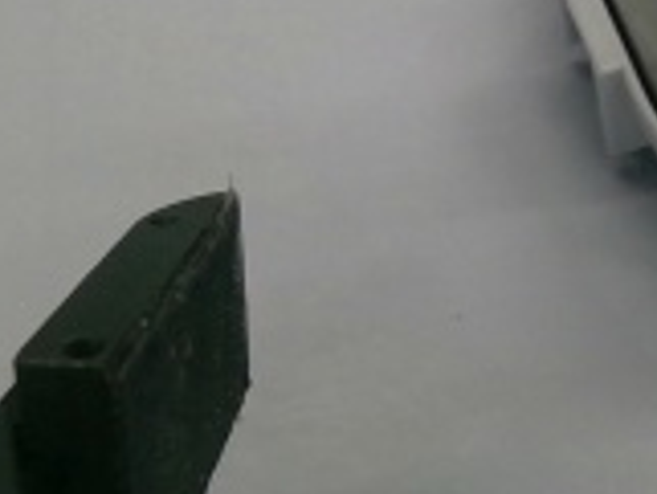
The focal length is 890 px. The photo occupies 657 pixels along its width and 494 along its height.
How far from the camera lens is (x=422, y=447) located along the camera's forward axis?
0.151 metres

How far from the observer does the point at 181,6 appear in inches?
8.59

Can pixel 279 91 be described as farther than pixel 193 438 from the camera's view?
Yes

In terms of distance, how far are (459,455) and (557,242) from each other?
4.8cm

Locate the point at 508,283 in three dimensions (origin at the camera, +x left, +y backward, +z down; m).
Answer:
(-0.035, -0.168, 0.007)

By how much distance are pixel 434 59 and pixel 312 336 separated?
7.6 centimetres

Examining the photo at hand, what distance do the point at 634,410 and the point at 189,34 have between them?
132 mm

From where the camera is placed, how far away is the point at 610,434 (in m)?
0.149

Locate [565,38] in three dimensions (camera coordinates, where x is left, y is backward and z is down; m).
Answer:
(-0.057, -0.205, -0.050)

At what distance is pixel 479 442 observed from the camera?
0.495 feet

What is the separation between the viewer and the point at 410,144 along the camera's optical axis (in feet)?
0.620

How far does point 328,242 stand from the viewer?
0.176 m

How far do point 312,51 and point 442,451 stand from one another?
10.1 cm

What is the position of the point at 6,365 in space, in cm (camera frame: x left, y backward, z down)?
(5.7, -16.6, 2.1)

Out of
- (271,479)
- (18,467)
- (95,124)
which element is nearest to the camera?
(18,467)

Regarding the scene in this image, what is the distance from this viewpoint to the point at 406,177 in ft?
0.605

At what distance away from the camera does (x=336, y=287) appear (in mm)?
171

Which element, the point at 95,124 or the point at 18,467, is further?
the point at 95,124

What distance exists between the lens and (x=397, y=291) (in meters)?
0.169

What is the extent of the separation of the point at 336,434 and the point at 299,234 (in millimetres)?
43

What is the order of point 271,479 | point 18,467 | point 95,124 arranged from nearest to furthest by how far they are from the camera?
1. point 18,467
2. point 271,479
3. point 95,124

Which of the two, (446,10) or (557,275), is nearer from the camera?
(557,275)
